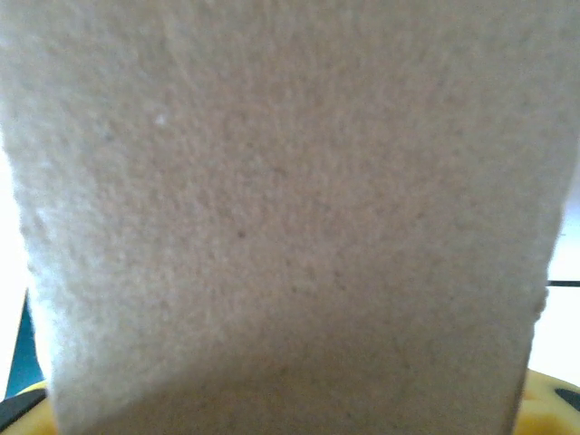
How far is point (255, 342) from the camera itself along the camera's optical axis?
0.057 meters

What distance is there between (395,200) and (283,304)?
0.023 metres

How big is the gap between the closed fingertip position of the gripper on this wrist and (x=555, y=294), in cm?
22.3

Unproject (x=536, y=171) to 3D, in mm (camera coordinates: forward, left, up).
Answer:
(52, -36, 7)

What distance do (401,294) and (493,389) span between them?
0.024 meters

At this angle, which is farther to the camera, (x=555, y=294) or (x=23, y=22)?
(x=555, y=294)

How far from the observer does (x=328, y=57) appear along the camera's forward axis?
47 millimetres

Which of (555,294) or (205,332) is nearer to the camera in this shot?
(205,332)

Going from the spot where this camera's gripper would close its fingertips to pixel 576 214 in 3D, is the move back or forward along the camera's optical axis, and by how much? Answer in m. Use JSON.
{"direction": "forward", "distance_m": 0.129}

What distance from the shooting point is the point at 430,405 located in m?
0.060

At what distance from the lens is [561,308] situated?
227 mm

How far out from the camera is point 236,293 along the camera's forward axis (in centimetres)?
5.4

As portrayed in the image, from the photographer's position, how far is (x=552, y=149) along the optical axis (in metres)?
0.051

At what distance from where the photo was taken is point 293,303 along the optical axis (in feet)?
0.181

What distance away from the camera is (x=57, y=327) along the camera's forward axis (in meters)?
0.054

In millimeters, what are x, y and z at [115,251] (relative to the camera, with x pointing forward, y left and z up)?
(52, 25, -4)

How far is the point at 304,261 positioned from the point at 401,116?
25mm

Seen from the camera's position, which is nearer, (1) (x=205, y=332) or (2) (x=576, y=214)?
(1) (x=205, y=332)

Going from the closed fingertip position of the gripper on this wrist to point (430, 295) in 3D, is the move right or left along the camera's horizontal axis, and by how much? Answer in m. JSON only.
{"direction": "right", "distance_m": 0.020}

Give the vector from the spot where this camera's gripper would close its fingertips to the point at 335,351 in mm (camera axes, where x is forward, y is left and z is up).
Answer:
(-35, -5, 13)

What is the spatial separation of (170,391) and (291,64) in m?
0.053

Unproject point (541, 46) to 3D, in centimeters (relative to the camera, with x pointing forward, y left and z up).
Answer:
(4.8, -3.4, 2.4)

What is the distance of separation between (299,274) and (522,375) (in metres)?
0.043

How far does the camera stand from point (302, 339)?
5.7 cm
